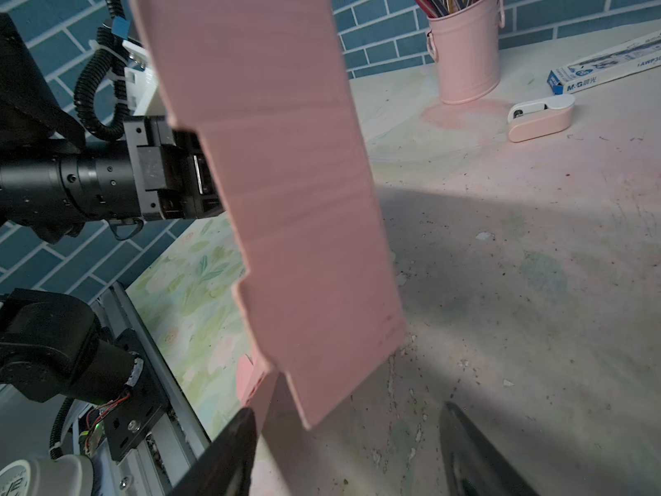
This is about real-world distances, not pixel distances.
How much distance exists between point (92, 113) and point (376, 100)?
526 millimetres

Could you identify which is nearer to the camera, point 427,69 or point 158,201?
point 158,201

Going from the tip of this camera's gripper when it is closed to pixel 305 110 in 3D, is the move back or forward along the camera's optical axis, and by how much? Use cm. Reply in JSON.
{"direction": "back", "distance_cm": 2.7}

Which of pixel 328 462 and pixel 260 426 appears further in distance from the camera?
pixel 260 426

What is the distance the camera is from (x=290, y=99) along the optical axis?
0.208ft

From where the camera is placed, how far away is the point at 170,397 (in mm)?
340

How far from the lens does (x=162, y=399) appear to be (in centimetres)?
33.2

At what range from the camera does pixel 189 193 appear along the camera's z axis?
226 millimetres

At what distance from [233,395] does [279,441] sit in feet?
0.265

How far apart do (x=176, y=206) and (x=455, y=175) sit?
1.035 feet

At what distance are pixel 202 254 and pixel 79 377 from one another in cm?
24.4

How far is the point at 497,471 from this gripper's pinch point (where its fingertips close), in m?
0.047

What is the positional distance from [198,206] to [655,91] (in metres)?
0.487

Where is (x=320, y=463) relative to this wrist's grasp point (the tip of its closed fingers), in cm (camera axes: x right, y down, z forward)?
(-1.1, 10.8, 12.7)

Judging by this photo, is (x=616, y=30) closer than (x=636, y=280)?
No

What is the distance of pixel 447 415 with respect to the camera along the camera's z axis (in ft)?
0.279

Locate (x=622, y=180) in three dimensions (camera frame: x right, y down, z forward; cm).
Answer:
(27.6, -6.0, 25.3)

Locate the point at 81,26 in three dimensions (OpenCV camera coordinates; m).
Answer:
(-0.424, -0.354, 0.517)

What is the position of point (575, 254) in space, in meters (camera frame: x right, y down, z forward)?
(0.211, 0.005, 0.231)

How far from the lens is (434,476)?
18.2 centimetres

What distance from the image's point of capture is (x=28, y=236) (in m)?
0.525

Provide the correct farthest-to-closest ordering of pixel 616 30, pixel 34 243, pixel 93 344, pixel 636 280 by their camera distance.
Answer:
1. pixel 34 243
2. pixel 616 30
3. pixel 93 344
4. pixel 636 280

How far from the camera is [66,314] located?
1.031 feet

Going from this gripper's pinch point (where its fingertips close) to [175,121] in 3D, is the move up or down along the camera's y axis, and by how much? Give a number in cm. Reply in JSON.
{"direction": "up", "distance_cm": 7.6}

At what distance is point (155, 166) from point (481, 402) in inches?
10.93

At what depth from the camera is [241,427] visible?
0.270 ft

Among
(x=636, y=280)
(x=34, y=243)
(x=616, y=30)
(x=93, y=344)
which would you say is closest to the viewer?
(x=636, y=280)
